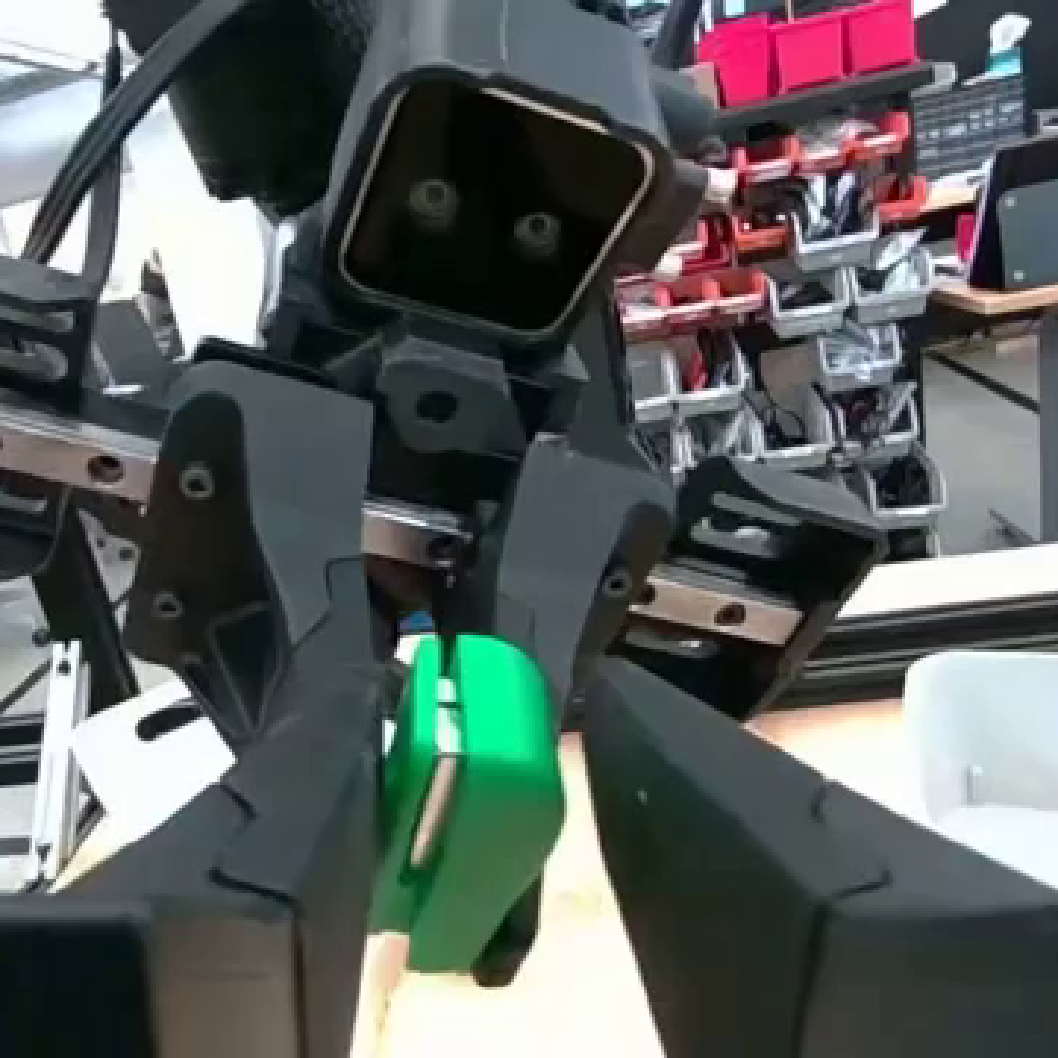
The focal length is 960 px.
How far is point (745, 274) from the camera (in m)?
2.035
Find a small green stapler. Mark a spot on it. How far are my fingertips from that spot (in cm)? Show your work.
Where the fingertips would meet: at (481, 699), depth ≈ 10.9 cm
Small green stapler: at (474, 809), depth ≈ 10.2 cm
Forward = object depth − fingertip depth = 10.2 − 10.9 = -0.7 cm
Right of the fingertips ≈ -0.1 cm
Down from the fingertips ≈ 1.1 cm
Straight-line distance = √(forward² + right² + down²) = √((-0.7)² + (-0.1)² + 1.1²) = 1.3 cm
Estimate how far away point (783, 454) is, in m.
2.075
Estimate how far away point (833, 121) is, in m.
1.908
